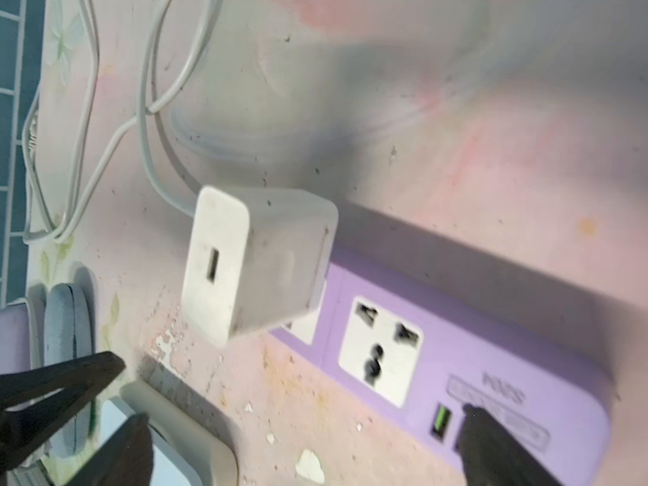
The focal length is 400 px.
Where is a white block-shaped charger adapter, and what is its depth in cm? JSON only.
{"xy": [262, 237], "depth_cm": 14.9}
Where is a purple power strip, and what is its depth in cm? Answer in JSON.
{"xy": [486, 365], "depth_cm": 14.8}
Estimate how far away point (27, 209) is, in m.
0.550
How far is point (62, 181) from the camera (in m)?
0.462
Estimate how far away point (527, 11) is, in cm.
16.5
